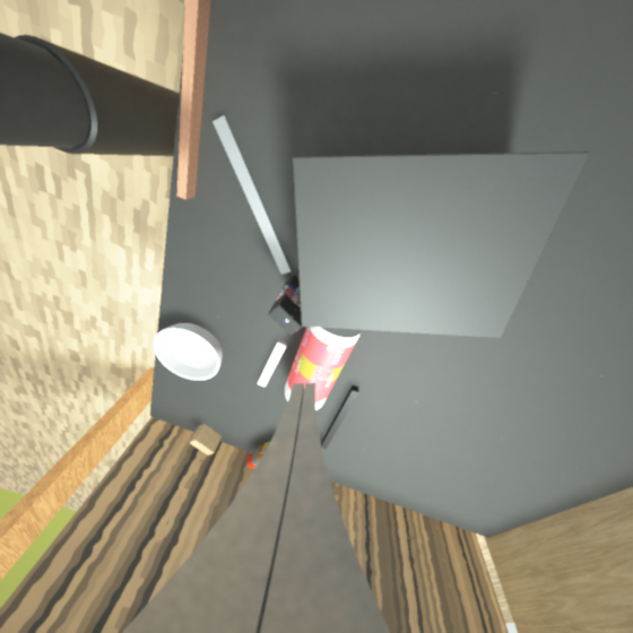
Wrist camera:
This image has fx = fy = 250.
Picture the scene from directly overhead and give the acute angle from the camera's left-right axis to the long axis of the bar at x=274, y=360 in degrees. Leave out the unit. 65
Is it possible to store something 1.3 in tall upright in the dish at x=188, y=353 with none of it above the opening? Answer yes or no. no
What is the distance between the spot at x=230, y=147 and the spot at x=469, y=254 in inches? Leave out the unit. 10.1
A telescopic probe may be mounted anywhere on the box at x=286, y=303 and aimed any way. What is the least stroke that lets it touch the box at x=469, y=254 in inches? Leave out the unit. 0.3
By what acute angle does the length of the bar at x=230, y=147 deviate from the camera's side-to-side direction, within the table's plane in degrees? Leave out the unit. 70
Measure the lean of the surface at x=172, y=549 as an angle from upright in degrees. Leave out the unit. 0
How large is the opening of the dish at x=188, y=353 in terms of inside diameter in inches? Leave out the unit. 4.0
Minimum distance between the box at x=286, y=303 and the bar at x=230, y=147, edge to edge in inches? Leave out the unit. 0.3
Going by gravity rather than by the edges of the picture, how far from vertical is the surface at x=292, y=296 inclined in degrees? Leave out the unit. 0
